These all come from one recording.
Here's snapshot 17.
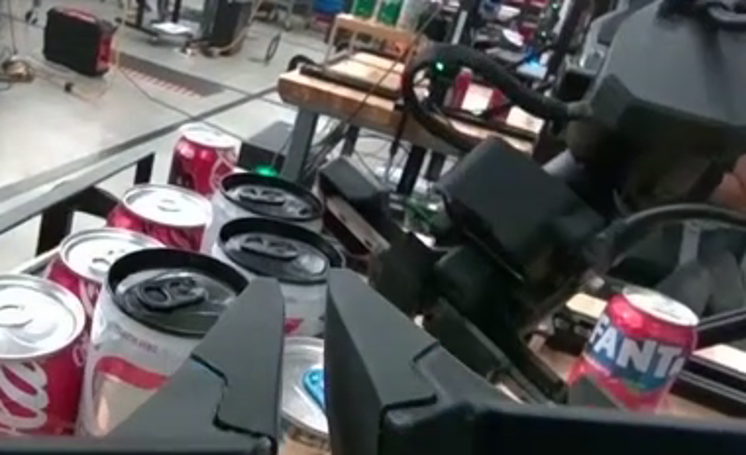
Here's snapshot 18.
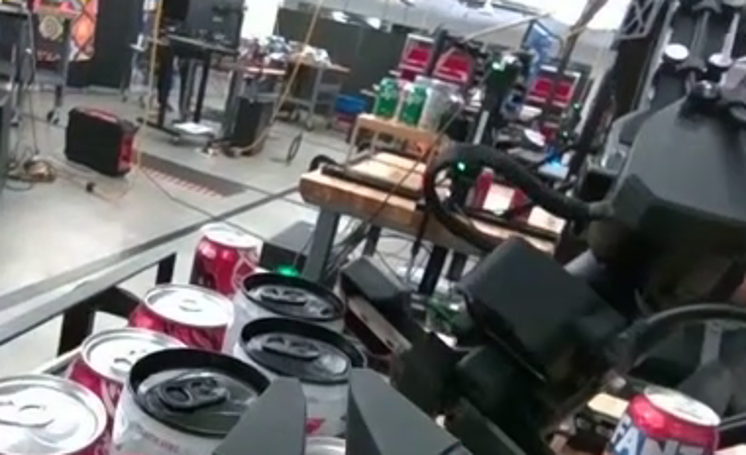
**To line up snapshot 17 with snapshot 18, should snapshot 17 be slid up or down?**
down

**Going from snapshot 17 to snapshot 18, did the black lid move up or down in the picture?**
down

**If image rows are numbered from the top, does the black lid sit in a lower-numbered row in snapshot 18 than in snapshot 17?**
no

